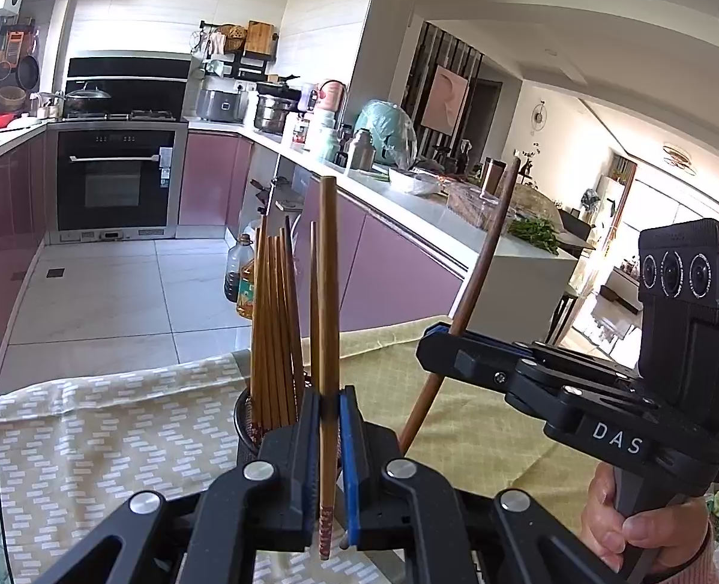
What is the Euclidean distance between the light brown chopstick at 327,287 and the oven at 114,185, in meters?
~2.319 meters
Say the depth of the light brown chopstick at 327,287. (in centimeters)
~11.2 centimeters
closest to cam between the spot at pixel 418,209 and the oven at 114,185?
The spot at pixel 418,209
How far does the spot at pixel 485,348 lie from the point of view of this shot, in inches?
~5.9 inches
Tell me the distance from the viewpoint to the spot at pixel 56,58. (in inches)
~56.5 inches
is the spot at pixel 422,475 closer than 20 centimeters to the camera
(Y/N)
Y
